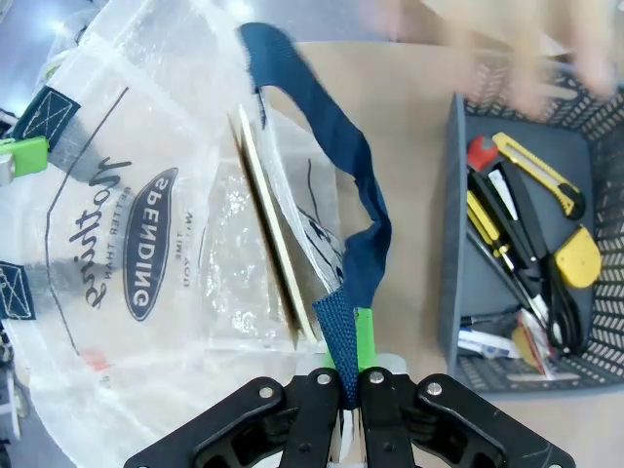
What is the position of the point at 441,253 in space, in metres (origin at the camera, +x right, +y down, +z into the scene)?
(0.139, 0.014, 0.382)

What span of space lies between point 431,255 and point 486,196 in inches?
3.59

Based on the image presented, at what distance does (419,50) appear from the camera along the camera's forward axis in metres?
0.414

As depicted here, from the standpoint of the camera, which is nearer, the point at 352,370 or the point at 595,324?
the point at 352,370

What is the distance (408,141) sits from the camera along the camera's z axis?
40.3cm

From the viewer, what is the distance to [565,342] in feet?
1.060

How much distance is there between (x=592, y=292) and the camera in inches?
13.22

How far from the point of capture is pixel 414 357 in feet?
1.220

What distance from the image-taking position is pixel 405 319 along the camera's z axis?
37.9cm

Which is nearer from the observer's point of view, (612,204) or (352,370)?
(352,370)

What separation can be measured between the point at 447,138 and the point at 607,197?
21.2 cm

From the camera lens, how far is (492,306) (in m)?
0.360

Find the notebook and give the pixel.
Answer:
(279,253)

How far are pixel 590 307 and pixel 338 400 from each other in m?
0.407

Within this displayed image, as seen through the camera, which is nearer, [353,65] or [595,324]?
[595,324]

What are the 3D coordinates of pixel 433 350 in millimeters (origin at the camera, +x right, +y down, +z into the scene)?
(130, 123, 369)

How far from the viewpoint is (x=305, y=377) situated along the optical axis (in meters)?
0.102

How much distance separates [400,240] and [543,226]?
0.177m

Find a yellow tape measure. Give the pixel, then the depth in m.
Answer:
[574,255], 0.325 m

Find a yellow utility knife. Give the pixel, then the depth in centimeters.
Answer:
[537, 171], 34.8 centimeters
